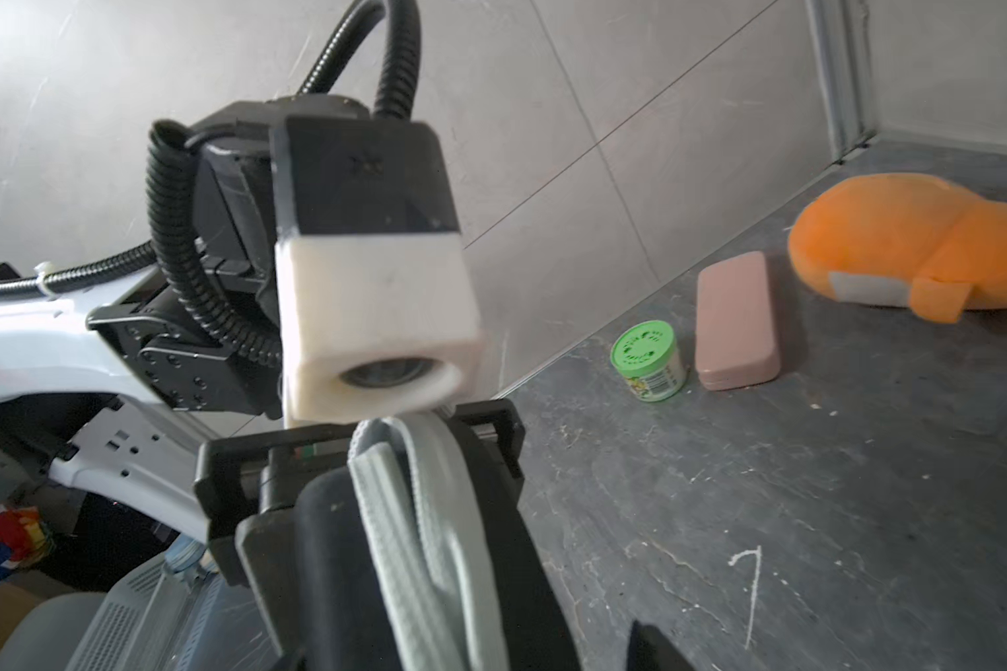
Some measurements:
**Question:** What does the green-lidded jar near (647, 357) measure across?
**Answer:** 6.2 cm

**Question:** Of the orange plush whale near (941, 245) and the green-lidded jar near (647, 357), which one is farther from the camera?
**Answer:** the green-lidded jar

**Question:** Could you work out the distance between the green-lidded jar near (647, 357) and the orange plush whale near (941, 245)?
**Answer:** 22.0 cm

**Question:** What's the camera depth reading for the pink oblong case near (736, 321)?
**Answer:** 43.7 cm

